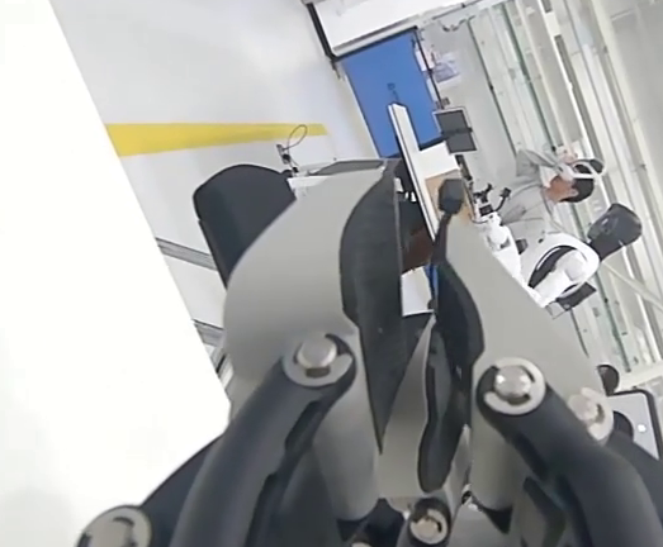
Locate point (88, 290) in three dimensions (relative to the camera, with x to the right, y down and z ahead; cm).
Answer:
(-14.7, 1.0, 39.4)

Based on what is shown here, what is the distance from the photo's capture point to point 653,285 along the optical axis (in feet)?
18.26

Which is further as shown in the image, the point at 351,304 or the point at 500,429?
the point at 351,304

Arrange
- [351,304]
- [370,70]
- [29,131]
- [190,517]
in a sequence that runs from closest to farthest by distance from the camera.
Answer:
[190,517] < [351,304] < [29,131] < [370,70]

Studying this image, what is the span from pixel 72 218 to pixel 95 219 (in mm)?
24

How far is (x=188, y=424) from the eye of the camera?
1.473 feet

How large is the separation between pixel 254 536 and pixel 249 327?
3.9 centimetres

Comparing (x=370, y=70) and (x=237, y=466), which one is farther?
(x=370, y=70)

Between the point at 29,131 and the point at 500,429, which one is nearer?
the point at 500,429

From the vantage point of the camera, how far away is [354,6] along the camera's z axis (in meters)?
4.31

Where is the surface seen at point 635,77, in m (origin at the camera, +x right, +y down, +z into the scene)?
(2.817, -1.822, 5.193)

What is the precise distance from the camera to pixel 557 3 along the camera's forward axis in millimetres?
5364

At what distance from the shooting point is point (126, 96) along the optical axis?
6.802 feet

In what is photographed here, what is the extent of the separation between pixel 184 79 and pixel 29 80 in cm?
229.7

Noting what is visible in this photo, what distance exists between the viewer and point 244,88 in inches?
128.29

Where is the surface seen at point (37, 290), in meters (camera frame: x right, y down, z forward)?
(-0.158, 0.009, 0.351)

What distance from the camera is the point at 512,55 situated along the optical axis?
5.55 metres

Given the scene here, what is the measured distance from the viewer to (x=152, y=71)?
2.33 meters

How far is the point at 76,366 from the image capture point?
361 mm

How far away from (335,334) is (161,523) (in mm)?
37

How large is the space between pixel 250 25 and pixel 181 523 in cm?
400.4

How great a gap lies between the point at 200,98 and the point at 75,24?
79.1 centimetres

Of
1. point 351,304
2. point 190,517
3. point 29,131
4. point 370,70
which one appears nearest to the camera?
point 190,517
